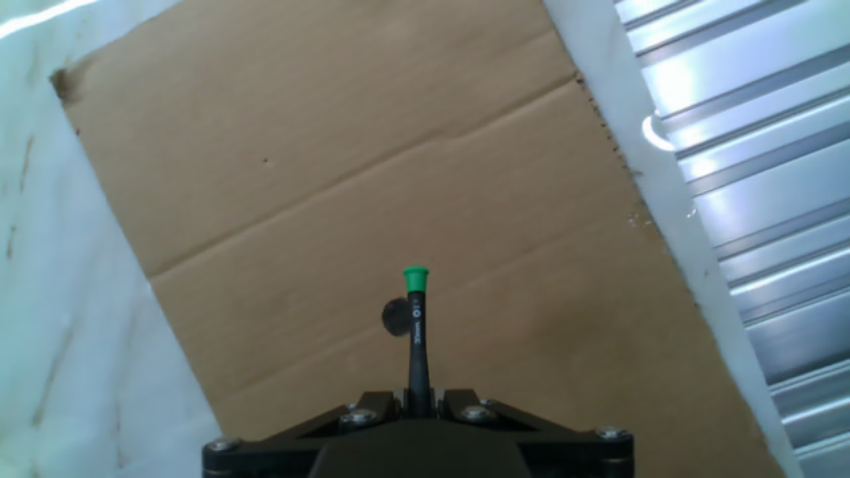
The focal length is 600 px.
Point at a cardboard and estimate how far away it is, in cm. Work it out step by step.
Pixel: (335, 141)
Opposite edges: (200, 379), (624, 167)
Size in the image = √((624 − 200)² + (379 − 167)²) = 474 px
Physical size ≈ 28.7 cm
Distance from the camera = focal length × physical size ÷ size in the image = 600 × 28.7 ÷ 474 = 36.3 cm
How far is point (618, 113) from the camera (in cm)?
34.6
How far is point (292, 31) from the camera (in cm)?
35.8
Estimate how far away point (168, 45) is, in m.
0.367
